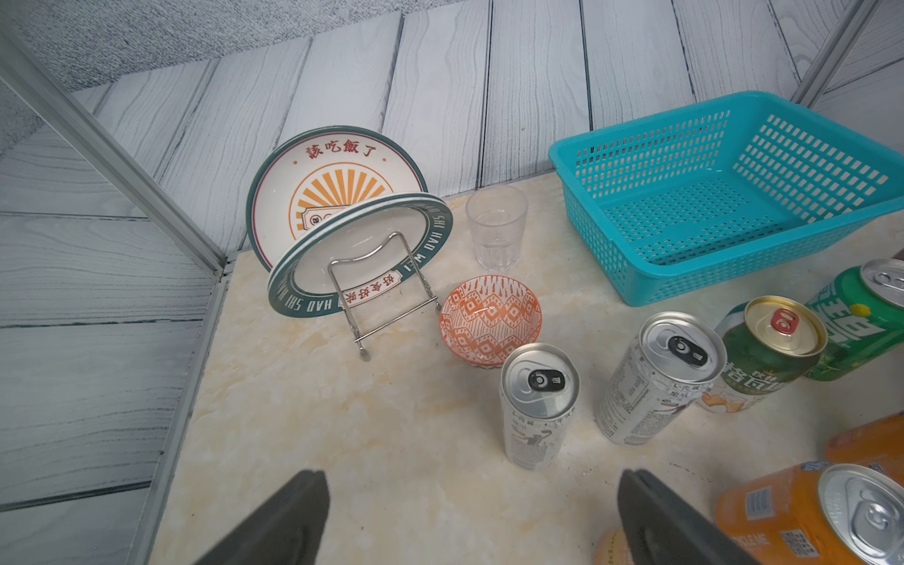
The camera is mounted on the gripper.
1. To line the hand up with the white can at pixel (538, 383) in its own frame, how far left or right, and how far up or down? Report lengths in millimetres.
Right by 51 millimetres and down by 57 millimetres
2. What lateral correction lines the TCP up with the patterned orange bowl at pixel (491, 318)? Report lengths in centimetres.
Right by 3.6 centimetres
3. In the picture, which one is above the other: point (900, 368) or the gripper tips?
Point (900, 368)
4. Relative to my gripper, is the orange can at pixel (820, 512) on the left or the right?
Right
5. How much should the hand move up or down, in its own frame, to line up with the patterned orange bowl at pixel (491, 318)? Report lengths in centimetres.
Down by 11.5 centimetres
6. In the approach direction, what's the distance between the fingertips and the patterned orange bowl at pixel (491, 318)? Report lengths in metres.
About 0.285 metres
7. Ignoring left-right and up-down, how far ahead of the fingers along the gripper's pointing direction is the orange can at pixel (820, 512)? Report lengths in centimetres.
About 4.8 centimetres
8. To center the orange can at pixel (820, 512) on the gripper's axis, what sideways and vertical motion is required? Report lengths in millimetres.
Right by 208 millimetres and down by 98 millimetres
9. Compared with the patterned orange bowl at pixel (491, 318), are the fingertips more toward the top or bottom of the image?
Bottom
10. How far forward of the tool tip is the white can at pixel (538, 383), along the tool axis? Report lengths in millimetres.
About 106 millimetres
